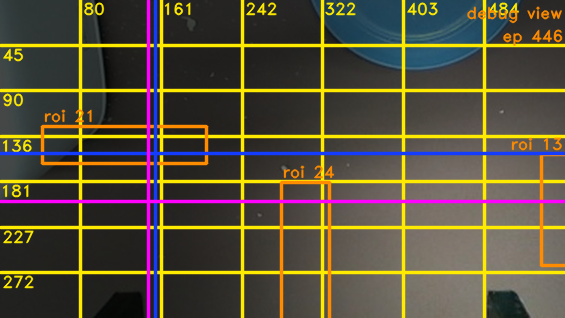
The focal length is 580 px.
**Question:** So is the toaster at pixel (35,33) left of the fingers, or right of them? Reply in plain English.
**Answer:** For alignment with the toaster at pixel (35,33), the direction of travel is left.

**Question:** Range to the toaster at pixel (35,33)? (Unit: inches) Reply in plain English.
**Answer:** In camera coordinates, the toaster at pixel (35,33) has a depth of 16.0 in.

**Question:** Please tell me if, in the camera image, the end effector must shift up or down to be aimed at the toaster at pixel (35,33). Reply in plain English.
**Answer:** To be aimed dead at the toaster at pixel (35,33), I should move in my camera view up.

